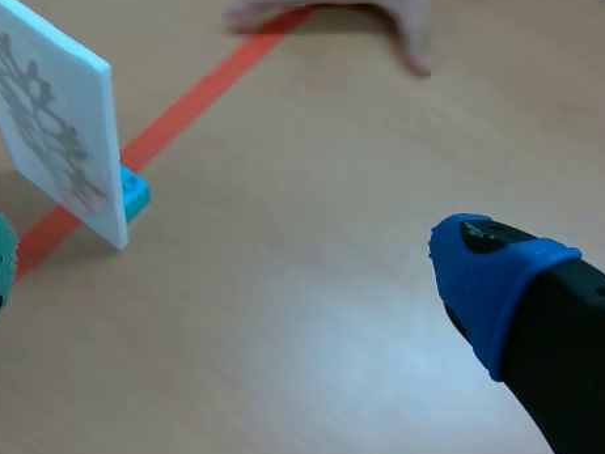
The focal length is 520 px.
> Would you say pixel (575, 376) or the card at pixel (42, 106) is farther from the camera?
the card at pixel (42, 106)
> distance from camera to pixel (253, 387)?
28.4 cm
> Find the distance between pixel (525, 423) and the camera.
30.6 cm
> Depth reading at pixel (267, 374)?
28.9 cm
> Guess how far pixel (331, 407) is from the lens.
28.8 cm
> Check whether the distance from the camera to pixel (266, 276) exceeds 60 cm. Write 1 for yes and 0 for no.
0
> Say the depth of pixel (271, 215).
33.6 cm
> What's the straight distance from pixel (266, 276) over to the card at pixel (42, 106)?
15.7 cm
